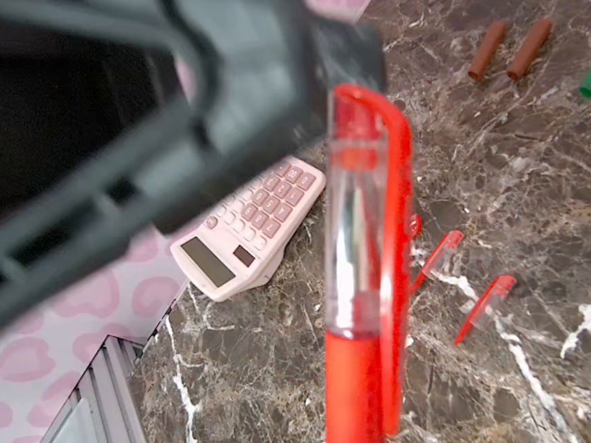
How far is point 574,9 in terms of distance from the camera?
31.6cm

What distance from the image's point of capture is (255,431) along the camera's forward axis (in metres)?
0.363

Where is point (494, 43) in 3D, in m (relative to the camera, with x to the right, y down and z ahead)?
(0.154, -0.127, 0.346)

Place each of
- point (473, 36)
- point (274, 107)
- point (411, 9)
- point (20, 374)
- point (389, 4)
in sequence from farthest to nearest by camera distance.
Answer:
point (20, 374) → point (389, 4) → point (411, 9) → point (473, 36) → point (274, 107)

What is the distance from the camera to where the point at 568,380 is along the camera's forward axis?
0.733 ft

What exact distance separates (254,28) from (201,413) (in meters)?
0.411

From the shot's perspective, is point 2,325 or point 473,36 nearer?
point 2,325

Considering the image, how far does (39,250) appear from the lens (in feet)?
0.220

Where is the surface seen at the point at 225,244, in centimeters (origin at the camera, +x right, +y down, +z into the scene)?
(-6.3, 2.2, 45.0)

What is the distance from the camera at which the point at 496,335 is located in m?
0.260

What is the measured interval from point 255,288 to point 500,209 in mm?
234

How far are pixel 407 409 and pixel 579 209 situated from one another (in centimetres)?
15.5

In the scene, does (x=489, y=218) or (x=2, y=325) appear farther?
(x=489, y=218)

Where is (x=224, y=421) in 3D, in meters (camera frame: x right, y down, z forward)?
(-0.058, 0.160, 0.392)

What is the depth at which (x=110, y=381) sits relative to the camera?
1.792ft

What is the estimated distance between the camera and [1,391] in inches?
22.06

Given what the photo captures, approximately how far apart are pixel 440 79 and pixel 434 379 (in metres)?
0.232

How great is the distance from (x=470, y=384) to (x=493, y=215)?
105 mm

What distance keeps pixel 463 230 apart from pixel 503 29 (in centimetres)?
15.6

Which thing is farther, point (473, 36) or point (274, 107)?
point (473, 36)

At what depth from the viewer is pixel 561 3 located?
0.327 meters

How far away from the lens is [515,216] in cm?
28.3

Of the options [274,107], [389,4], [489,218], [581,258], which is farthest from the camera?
[389,4]
